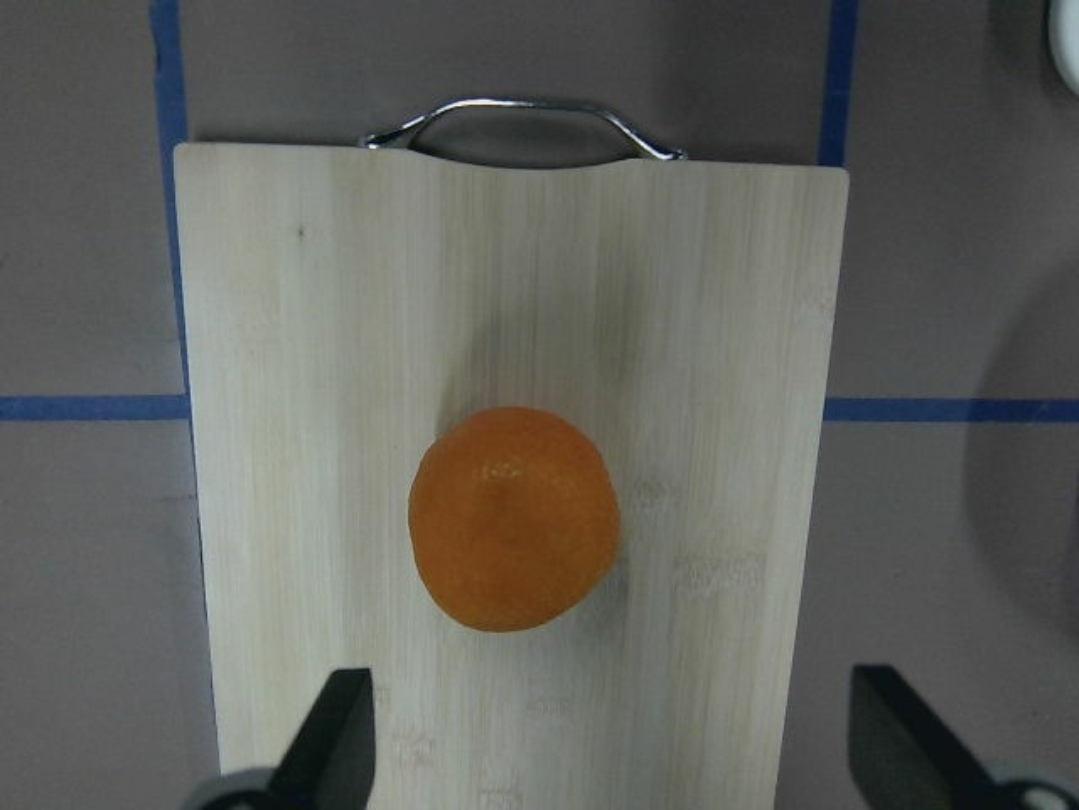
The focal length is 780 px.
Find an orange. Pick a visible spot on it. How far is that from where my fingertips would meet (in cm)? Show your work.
Where the fingertips would meet: at (604, 687), depth: about 16.0 cm
Orange: at (511, 498), depth: about 22.8 cm
Forward = object depth - fingertip depth = 22.8 - 16.0 = 6.8 cm
Right of the fingertips: about -2.2 cm
Down from the fingertips: about -3.1 cm
Distance = sqrt(forward^2 + right^2 + down^2) = sqrt(6.8^2 + (-2.2)^2 + (-3.1)^2) = 7.8 cm
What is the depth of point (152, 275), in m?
0.271
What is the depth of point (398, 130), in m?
0.261
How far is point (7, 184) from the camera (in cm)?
26.0
